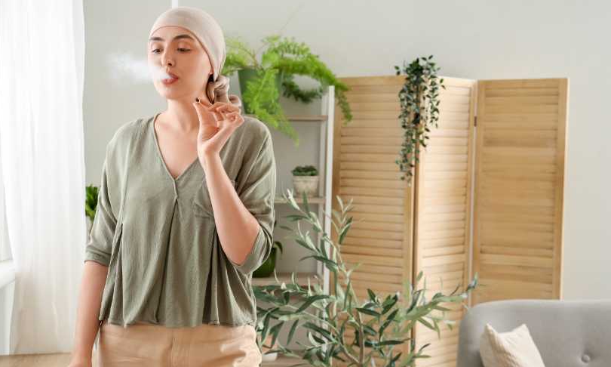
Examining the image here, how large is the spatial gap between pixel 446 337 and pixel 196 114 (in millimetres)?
2787

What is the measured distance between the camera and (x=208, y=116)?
4.49 ft

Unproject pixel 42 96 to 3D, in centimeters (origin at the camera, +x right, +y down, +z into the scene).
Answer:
(-86, -29, 223)

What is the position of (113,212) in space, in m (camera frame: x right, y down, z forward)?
(-0.43, 0.07, 1.53)

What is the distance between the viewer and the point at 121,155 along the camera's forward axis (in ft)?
4.98

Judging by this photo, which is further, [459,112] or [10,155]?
[459,112]

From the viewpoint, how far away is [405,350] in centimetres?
372

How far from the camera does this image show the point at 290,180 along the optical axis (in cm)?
416

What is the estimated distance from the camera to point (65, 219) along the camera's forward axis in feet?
7.49

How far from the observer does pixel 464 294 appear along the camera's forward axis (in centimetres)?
288

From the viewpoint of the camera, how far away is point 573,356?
2.76 meters

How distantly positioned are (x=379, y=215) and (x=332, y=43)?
114cm

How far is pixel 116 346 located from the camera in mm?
1437

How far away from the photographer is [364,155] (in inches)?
152

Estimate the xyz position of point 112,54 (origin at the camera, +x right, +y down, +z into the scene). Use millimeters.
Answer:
(-785, -521, 2768)

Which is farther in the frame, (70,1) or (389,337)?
(389,337)

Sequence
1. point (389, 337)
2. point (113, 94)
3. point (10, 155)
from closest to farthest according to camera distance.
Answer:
point (10, 155)
point (113, 94)
point (389, 337)

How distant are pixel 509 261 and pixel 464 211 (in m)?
0.38

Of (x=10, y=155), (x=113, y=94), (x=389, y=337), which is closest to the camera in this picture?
(x=10, y=155)

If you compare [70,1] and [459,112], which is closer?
[70,1]

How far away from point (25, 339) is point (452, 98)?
2.59 metres

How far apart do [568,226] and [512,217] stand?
0.59 m

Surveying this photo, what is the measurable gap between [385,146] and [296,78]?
0.75m
